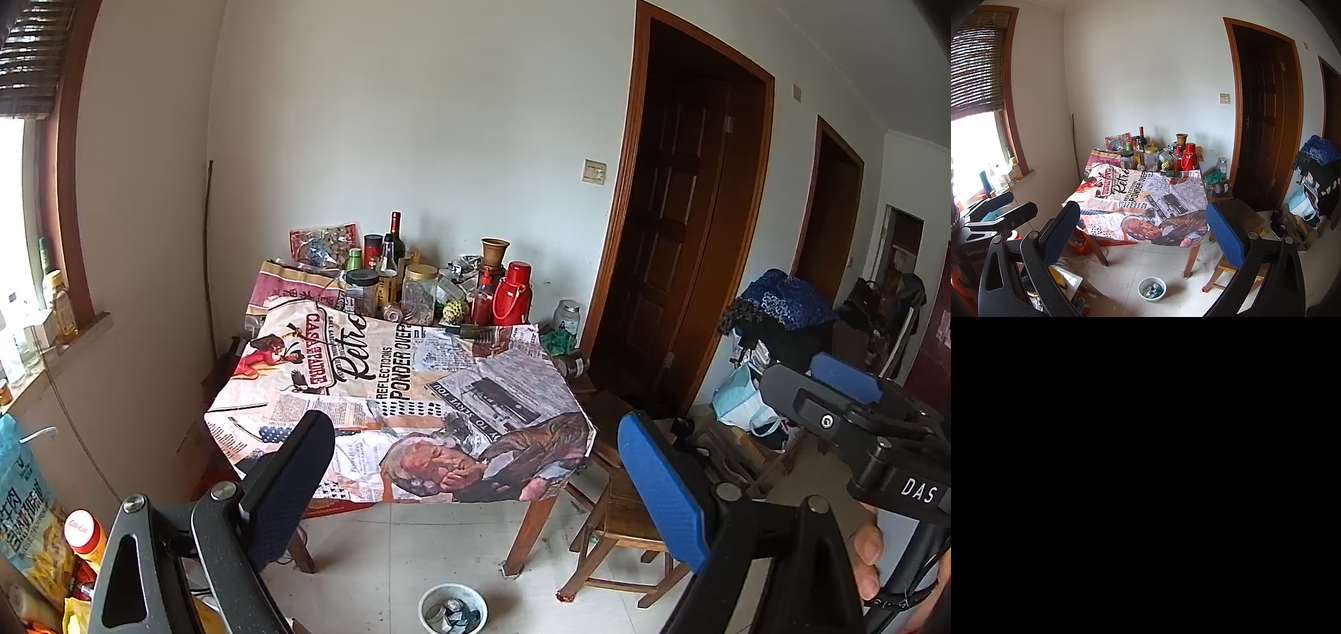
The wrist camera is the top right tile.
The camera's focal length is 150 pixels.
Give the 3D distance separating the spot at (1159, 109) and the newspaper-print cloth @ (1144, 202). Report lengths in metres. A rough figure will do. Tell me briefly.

The distance is about 0.75 m.

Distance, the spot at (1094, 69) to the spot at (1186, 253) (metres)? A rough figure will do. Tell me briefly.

My estimate is 1.78 m.

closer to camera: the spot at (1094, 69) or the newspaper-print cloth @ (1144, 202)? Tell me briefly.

Going with the newspaper-print cloth @ (1144, 202).

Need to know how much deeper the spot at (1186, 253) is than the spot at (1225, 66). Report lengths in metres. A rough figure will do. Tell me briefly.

0.20 m more distance.

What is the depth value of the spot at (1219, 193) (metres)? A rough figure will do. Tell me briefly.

The depth is 1.05 m.

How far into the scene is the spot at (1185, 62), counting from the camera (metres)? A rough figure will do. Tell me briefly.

I'd estimate 0.93 m.

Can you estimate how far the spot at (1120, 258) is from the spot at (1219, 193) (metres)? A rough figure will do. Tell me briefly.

About 0.98 m.

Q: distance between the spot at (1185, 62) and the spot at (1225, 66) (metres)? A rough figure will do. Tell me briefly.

Around 0.32 m.

